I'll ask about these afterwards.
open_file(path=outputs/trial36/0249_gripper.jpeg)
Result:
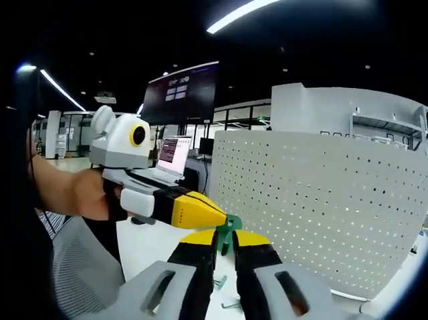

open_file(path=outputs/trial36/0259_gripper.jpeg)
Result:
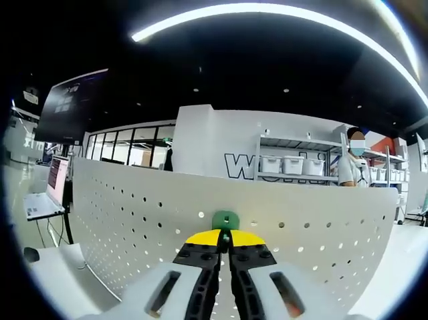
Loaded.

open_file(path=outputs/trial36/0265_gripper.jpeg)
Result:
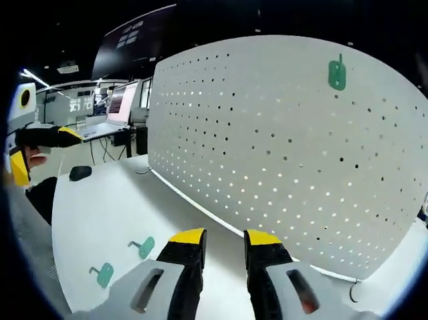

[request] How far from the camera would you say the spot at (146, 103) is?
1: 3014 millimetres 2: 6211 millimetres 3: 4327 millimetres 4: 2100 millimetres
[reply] 3
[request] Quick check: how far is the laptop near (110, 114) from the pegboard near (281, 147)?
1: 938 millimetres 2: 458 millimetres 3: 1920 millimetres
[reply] 1
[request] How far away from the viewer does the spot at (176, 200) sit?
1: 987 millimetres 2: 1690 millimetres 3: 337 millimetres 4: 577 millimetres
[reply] 3
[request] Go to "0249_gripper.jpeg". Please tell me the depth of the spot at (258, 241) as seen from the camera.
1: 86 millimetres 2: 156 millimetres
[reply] 1
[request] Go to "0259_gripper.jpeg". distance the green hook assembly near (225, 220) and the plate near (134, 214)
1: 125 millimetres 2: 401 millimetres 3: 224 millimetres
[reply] 1
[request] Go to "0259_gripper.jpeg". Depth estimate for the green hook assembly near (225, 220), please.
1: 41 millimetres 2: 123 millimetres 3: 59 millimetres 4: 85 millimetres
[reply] 2
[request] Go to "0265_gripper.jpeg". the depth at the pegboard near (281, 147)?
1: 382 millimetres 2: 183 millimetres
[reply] 2
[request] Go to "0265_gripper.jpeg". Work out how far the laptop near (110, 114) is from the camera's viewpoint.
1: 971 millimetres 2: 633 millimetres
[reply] 2
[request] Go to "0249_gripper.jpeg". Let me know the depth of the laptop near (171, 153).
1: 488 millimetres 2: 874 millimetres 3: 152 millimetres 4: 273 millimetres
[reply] 2
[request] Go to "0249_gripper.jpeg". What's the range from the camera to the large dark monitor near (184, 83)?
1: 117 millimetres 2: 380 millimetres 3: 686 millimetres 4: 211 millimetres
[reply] 3
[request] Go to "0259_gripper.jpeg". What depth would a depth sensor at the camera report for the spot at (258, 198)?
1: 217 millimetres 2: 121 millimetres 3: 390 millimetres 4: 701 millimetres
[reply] 2
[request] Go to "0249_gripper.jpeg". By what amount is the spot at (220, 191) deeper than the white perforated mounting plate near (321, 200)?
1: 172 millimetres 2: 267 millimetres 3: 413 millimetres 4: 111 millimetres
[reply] 2
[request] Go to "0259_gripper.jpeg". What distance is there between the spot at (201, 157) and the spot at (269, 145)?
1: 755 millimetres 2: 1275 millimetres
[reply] 2
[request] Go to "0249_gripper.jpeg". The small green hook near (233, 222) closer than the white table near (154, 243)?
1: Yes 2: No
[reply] 1
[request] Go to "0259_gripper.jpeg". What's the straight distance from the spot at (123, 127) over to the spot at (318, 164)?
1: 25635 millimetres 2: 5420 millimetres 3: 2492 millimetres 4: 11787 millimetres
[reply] 2
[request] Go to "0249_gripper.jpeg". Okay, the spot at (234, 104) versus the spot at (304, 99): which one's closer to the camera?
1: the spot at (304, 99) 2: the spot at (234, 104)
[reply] 1
